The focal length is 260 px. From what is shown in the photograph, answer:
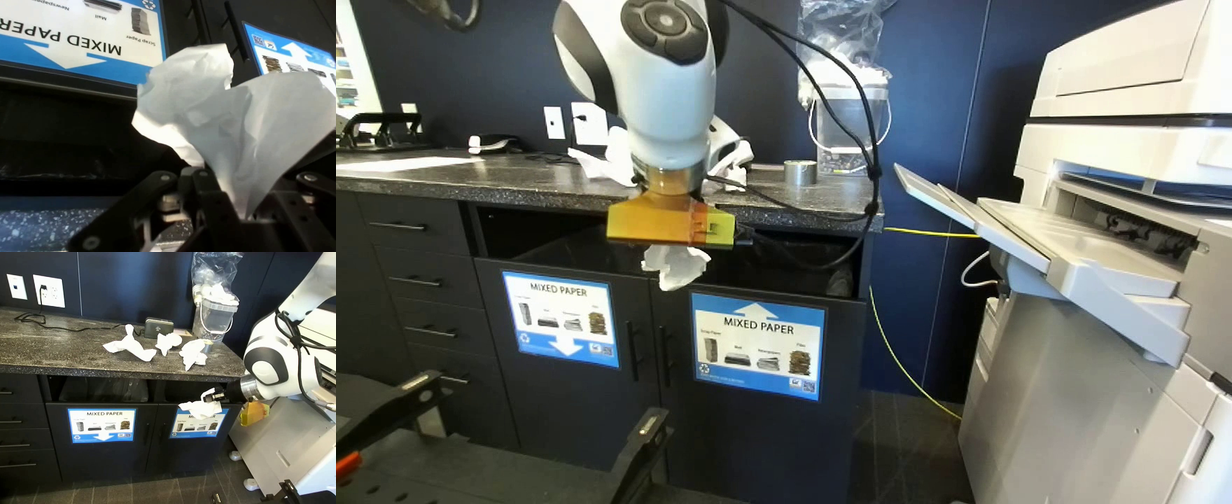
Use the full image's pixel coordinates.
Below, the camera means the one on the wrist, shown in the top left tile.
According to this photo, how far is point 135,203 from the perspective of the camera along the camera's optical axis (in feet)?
0.334

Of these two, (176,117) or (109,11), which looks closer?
(176,117)

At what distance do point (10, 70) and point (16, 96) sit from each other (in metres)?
0.065

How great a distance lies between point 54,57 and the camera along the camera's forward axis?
0.322 metres

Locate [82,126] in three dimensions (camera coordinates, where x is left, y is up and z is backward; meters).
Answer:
(0.123, 0.000, -0.373)

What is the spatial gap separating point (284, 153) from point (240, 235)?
0.055m

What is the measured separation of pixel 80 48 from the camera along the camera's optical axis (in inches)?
13.59

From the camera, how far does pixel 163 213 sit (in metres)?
0.116

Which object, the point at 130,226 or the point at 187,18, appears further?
the point at 187,18

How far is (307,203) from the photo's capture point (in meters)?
0.095

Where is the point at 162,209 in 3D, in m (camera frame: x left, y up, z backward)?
(0.003, -0.037, -0.115)

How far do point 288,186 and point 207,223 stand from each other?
54 millimetres

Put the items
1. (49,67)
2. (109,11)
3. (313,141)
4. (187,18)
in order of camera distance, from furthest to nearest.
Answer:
(187,18)
(109,11)
(49,67)
(313,141)

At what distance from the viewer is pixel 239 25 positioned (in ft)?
1.769

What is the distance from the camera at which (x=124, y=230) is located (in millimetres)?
88

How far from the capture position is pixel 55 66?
31.6 cm

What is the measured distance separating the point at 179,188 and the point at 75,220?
0.148 m
